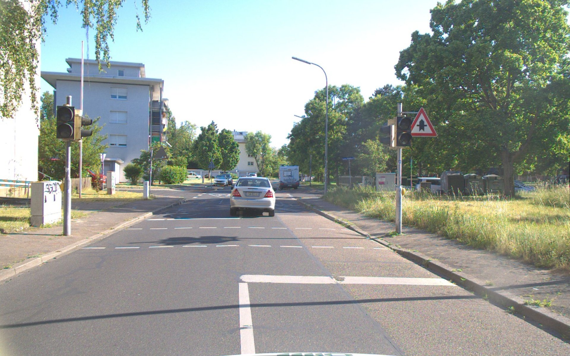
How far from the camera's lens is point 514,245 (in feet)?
30.1

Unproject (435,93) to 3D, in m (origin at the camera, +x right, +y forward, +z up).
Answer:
(8.94, 29.40, 4.78)

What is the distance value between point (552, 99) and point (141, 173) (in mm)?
40703

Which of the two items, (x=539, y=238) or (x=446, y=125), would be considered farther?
(x=446, y=125)

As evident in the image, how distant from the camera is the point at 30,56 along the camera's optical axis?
12.3 meters

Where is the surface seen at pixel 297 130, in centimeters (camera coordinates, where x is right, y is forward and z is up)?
(92, 5696, 503)

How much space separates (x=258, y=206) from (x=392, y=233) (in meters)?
5.50

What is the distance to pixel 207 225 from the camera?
14689mm

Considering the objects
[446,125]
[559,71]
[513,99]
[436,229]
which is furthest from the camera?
[513,99]

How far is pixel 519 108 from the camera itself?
28760mm

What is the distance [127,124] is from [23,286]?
5514 cm

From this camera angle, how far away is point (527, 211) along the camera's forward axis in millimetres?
17023

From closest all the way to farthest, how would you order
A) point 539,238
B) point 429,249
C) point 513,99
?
point 539,238 < point 429,249 < point 513,99

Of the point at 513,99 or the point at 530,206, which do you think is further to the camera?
the point at 513,99

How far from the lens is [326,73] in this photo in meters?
31.7

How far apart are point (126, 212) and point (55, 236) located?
7408 millimetres

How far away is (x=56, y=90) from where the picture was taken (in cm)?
5666

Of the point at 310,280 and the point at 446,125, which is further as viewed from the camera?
the point at 446,125

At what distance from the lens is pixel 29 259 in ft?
28.1

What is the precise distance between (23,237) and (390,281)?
8521mm

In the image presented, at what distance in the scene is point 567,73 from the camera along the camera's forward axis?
2632 cm

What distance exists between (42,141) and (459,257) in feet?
103

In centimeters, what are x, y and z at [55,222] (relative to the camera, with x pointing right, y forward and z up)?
(-659, 1347, -126)
